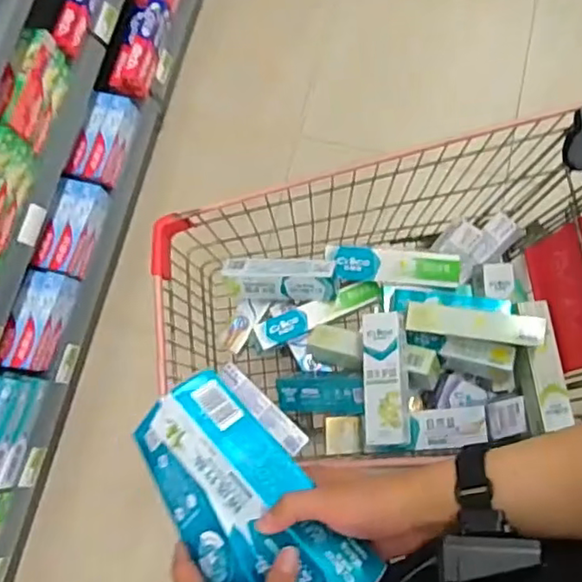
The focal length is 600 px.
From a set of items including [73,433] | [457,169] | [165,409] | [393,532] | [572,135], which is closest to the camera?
[393,532]

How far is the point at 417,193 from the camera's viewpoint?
35.52 inches

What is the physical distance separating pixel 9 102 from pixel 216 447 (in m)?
0.93

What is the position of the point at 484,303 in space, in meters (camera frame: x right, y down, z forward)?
(0.313, 0.021, 0.928)

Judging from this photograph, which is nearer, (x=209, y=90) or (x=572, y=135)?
(x=572, y=135)

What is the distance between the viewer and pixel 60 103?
1.27 meters

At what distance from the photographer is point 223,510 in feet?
1.61

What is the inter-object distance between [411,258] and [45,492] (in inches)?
41.95

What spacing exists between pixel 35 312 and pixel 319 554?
101.7 centimetres

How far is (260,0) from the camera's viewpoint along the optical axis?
5.712 ft

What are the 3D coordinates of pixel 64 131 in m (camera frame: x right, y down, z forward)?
(-0.445, -0.324, 1.304)

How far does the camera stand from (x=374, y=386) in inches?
33.92

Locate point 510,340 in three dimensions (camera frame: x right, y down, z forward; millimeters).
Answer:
(322, 72, 839)

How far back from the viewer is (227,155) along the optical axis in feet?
5.30

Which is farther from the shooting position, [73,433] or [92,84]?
[73,433]

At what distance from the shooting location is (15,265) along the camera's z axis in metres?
1.25

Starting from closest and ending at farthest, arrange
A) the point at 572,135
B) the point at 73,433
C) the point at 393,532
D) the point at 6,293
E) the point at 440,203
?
the point at 393,532 < the point at 572,135 < the point at 440,203 < the point at 6,293 < the point at 73,433

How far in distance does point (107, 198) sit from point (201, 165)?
276 millimetres

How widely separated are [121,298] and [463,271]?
919 mm

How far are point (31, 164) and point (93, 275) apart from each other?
29.3 centimetres

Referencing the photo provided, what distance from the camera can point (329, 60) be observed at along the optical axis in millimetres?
1700

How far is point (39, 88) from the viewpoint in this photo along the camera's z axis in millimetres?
1211
